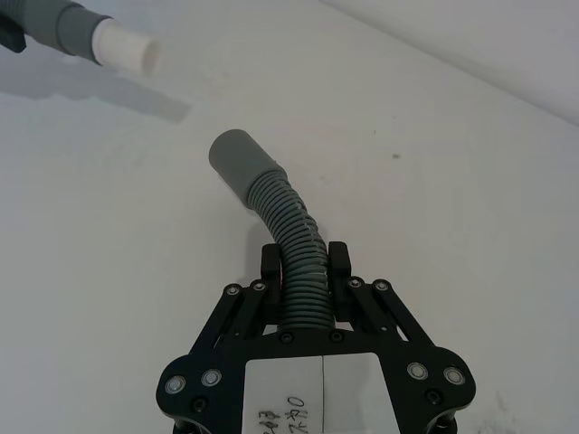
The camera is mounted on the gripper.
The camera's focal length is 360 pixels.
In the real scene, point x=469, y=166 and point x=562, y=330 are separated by 0.117 m, point to point.
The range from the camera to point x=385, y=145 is 0.261 m.
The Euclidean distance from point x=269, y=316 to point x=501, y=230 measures 0.166 m.
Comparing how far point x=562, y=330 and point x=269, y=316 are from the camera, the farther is point x=562, y=330.
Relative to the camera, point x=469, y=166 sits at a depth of 0.254 m.
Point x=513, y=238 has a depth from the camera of 0.224 m.
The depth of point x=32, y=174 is 0.229 m.
